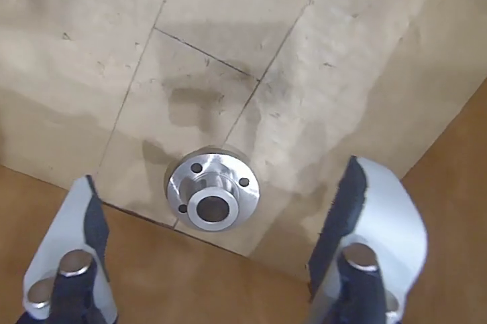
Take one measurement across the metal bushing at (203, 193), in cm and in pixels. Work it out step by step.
True size ≈ 5.3 cm
Opposite edges: (171, 208), (252, 172)
Apparent size = √((252 − 171)² + (208 − 172)²) = 89 px
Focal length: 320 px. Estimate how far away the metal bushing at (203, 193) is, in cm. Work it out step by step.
Distance = focal length × true size ÷ apparent size = 320 × 5.3 ÷ 89 = 19.1 cm
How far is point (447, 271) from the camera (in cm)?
15.0
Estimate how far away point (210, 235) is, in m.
0.220
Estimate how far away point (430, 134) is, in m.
0.185
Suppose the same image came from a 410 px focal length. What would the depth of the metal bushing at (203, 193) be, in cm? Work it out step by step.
Distance = focal length × true size ÷ apparent size = 410 × 5.3 ÷ 89 = 24.4 cm
